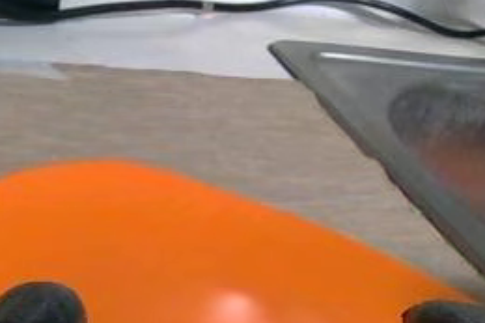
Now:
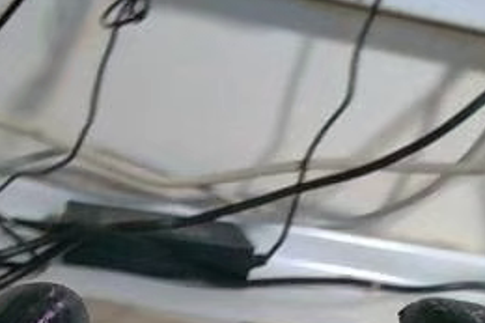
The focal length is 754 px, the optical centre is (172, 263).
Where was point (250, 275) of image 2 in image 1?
[61, 4]
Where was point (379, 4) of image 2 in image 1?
out of view
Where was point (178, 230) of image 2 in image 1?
out of view
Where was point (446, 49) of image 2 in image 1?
out of view
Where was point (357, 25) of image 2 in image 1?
out of view
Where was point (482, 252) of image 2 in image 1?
out of view
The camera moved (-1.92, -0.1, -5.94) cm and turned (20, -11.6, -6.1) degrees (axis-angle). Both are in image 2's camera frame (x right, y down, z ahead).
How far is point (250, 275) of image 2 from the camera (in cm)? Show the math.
Same point in image 1: (61, 4)
Lens distortion: small
With the camera's turn undone = (61, 4) rotated by (-20, 11.6, 6.1) degrees = (230, 276)
Disparity in x = 230 − 250 = -20 px
Pixels from centre = 230 − 172 = 58 px
Depth = (focal length × move right − pixels from centre × move ahead) ÷ disparity = (754 × (-1.92) − 58 × (-5.94)) ÷ (-20) = (-1447.68 − (-344.52)) ÷ (-20) = -1103.16 ÷ (-20) = 55.2 cm
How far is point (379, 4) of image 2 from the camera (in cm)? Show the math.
Same point in image 1: out of view, so can't triangulate
Depth by eye ≈ 51.8 cm
